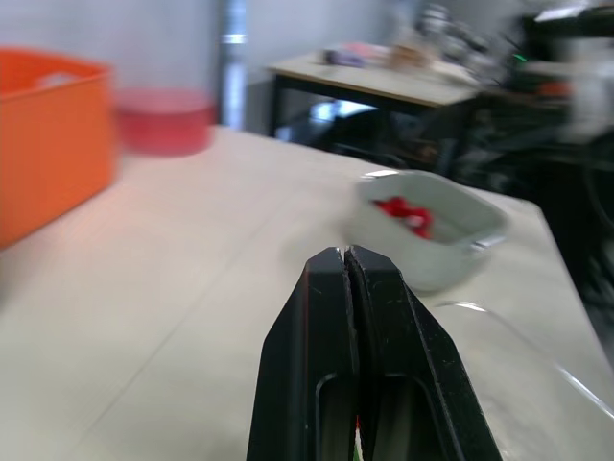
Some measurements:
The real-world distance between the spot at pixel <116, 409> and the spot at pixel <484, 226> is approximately 416 mm.
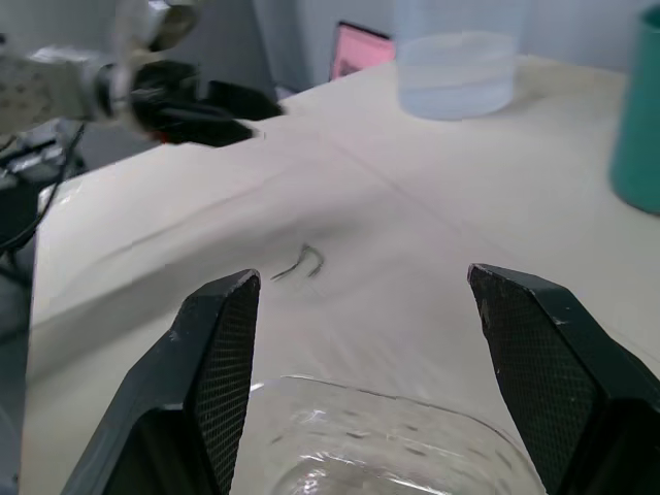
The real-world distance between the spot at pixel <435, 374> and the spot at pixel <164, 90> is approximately 299 mm.
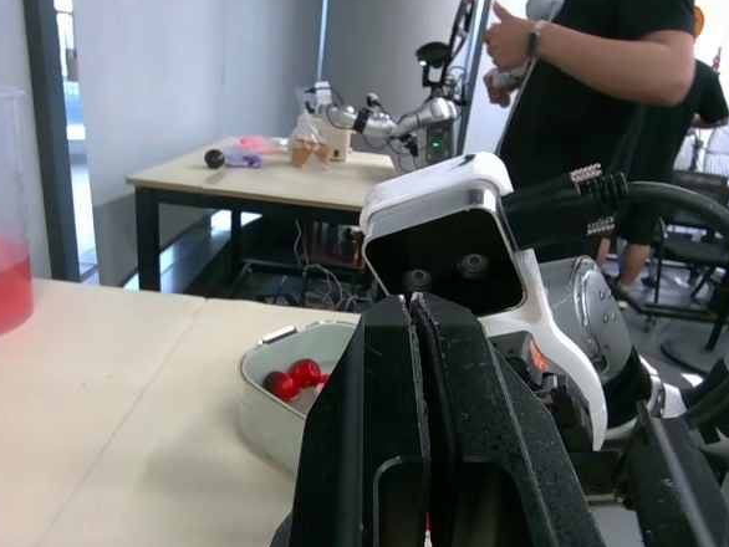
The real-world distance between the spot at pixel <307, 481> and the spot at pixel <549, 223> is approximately 106 mm.
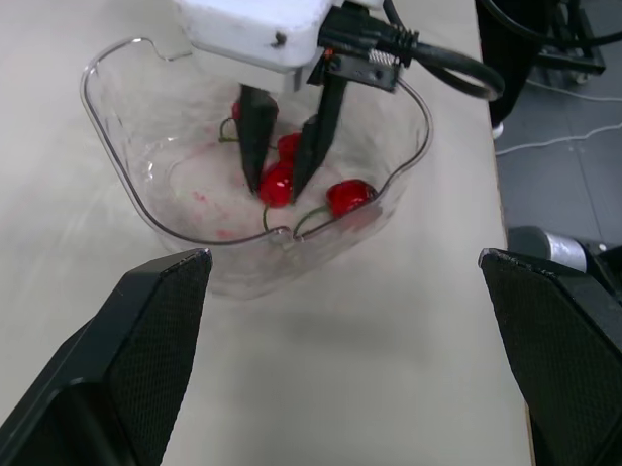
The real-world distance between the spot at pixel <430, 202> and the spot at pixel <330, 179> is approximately 68 mm.
